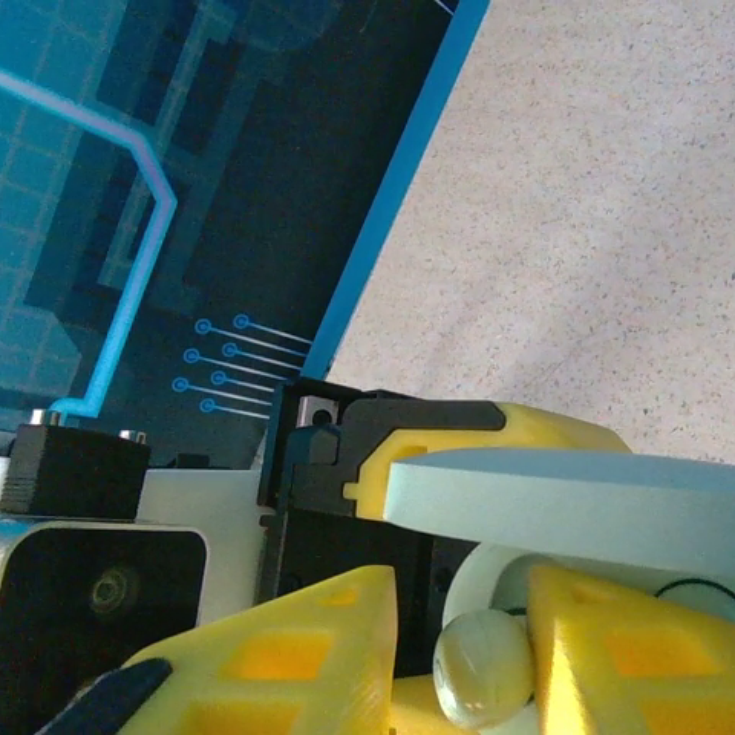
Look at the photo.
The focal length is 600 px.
Q1. Sideways adjustment for the lid near (619, 513)? Answer in centimeters.
A1. right by 1.5

Q2. distance from camera to the lid near (619, 513)? Answer in centimeters.
A2. 5.9

Q3. How far into the scene is the pale teal-white earbud near (481, 668), counting from the camera? Answer in centimeters.
A3. 7.9

Q4. From the gripper's perspective, how far above or below its aim is the lid near (619, 513)? Answer in centimeters.
A4. up by 3.3

